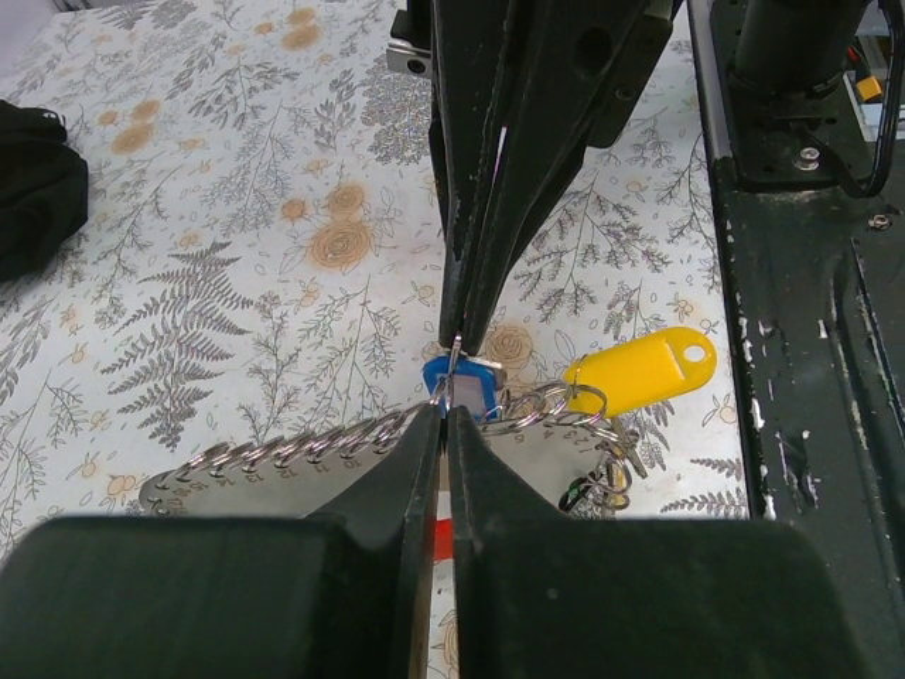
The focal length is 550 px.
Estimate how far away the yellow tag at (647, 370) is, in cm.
16.5
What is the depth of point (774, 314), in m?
0.283
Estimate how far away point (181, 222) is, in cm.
40.9
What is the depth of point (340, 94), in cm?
45.9
